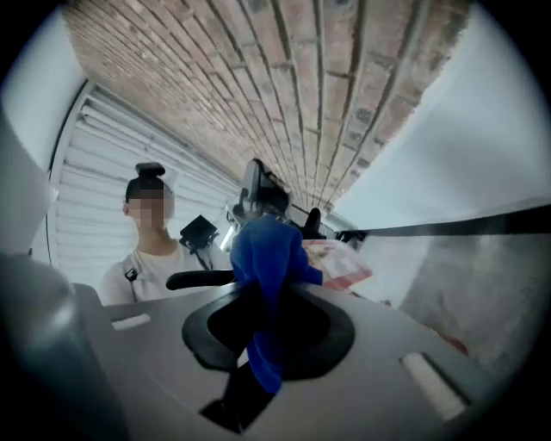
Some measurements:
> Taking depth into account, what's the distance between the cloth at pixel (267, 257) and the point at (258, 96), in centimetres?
41.6cm.
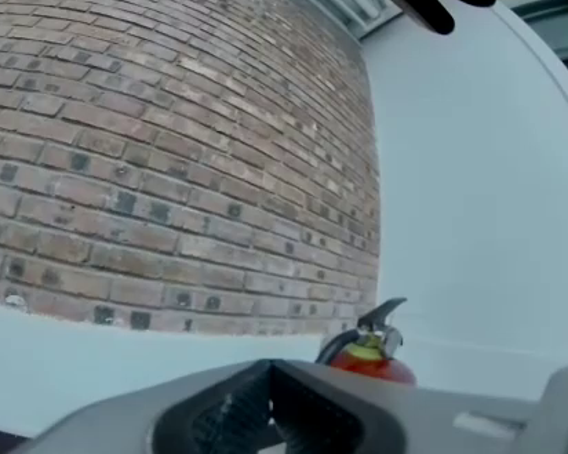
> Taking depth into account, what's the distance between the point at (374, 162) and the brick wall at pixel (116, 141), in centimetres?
112.0cm.
